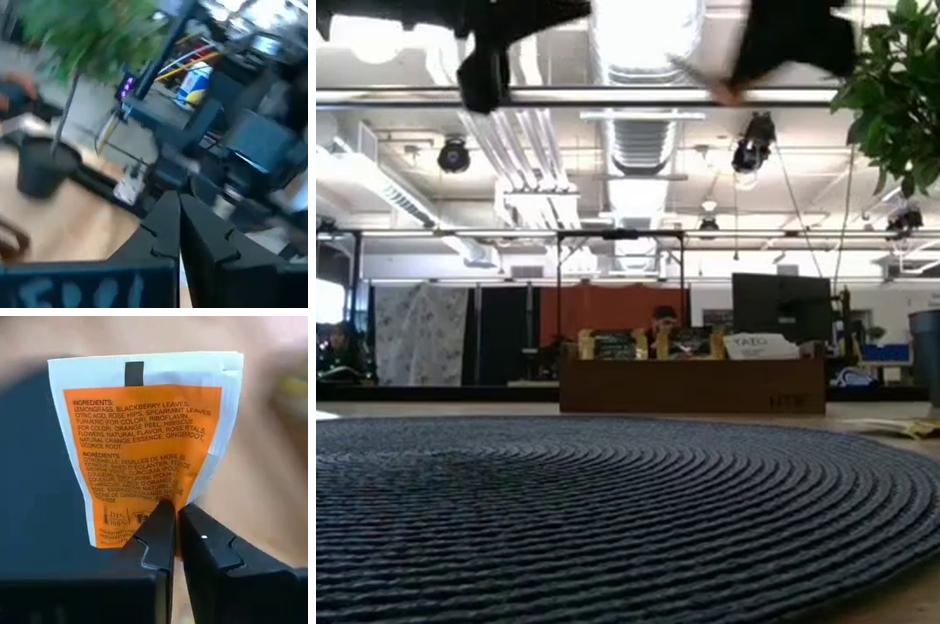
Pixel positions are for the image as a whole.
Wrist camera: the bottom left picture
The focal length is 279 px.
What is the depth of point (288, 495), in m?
0.329
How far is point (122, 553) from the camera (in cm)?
6.5
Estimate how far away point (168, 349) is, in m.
0.401
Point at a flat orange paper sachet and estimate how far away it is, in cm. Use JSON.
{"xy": [138, 452], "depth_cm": 10.0}
